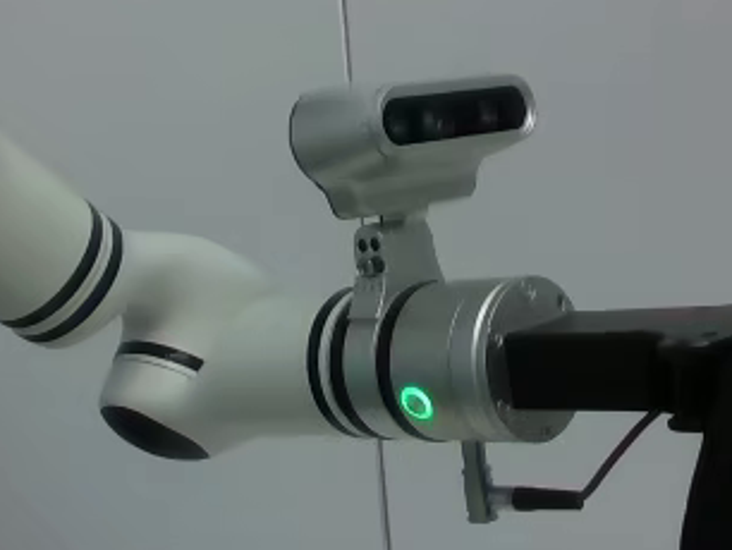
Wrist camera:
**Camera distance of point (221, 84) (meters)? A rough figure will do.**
around 0.85 m

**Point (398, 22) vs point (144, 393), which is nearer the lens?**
point (144, 393)

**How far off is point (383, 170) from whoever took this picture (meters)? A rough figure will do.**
around 0.47 m

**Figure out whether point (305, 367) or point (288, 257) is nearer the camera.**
point (305, 367)

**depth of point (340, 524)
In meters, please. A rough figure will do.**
around 0.87 m

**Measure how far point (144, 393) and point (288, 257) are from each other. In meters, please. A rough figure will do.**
around 0.29 m

